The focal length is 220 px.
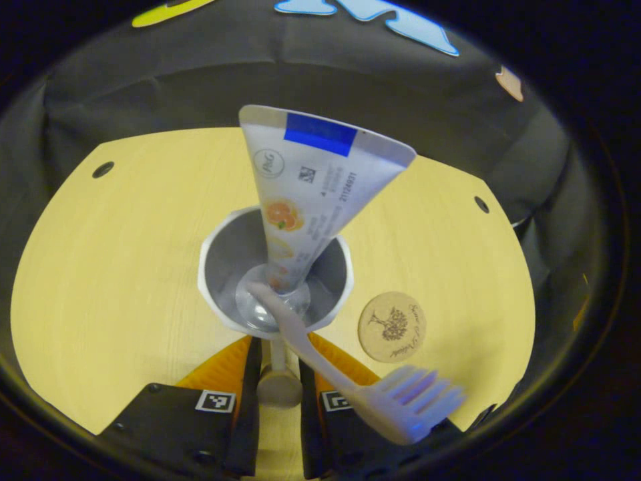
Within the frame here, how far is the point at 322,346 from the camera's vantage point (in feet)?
0.413

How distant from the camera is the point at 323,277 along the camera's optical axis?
155mm

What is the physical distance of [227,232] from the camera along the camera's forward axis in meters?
0.116

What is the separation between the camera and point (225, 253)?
0.126 metres

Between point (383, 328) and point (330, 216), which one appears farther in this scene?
point (383, 328)

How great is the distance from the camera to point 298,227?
0.087 m

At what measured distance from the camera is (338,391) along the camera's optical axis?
0.265 ft

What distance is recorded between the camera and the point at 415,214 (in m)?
0.345

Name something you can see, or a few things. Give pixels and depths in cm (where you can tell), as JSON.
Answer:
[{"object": "yellow wooden table", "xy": [119, 267], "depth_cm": 16.9}, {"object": "round cork coaster", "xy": [391, 326], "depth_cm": 22.2}, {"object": "white toothpaste tube", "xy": [312, 180]}, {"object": "pale toothbrush", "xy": [386, 404]}, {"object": "white cup", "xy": [218, 248], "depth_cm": 11.6}]

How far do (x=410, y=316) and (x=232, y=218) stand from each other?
0.239 m

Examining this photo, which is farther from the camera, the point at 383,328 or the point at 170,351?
the point at 383,328

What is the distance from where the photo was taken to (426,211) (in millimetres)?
360

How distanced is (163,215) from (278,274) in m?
0.213

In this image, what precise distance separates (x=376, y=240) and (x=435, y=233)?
128 mm

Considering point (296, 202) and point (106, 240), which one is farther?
point (106, 240)

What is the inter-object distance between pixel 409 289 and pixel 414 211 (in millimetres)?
163

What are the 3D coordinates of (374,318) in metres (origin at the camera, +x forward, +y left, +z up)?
(0.221, -0.064, -0.098)

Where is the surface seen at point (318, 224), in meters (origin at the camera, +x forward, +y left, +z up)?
(0.085, 0.001, 0.007)
